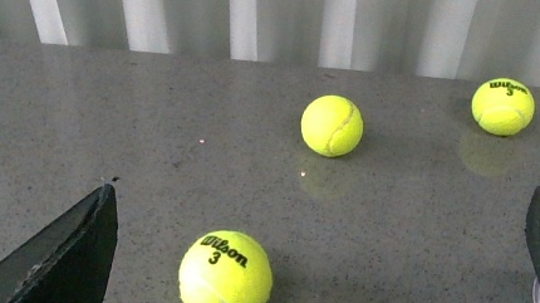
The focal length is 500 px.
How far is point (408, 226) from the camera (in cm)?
46.9
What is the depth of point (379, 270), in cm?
42.4
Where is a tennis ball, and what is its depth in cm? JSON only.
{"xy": [225, 278], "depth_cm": 34.9}
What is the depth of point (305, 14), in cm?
70.9
